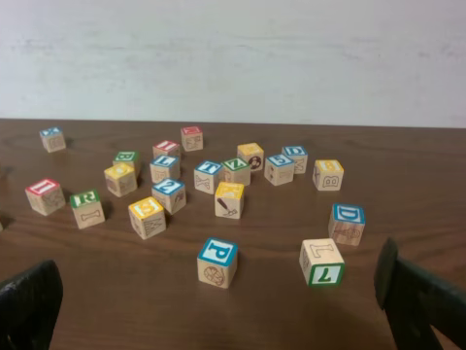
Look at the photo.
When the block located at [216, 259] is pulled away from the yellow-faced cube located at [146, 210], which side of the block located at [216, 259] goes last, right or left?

left

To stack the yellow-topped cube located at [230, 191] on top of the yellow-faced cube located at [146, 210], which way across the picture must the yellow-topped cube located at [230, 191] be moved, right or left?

left

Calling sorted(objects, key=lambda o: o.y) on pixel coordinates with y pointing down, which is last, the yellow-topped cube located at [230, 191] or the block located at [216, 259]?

the block

